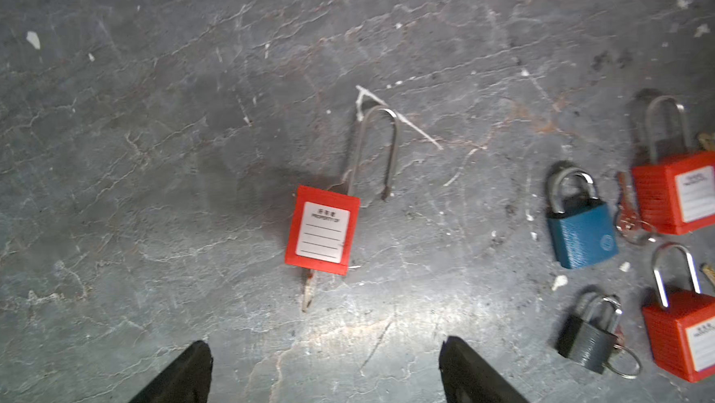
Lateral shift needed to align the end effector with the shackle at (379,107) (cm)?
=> 4 cm to the right.
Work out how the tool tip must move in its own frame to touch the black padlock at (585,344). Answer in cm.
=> 18 cm to the right; 8 cm down; 6 cm forward.
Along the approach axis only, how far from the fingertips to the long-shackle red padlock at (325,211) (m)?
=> 0.08 m.
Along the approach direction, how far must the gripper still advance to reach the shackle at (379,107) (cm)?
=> 12 cm.
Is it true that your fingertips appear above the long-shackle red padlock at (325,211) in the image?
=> No.
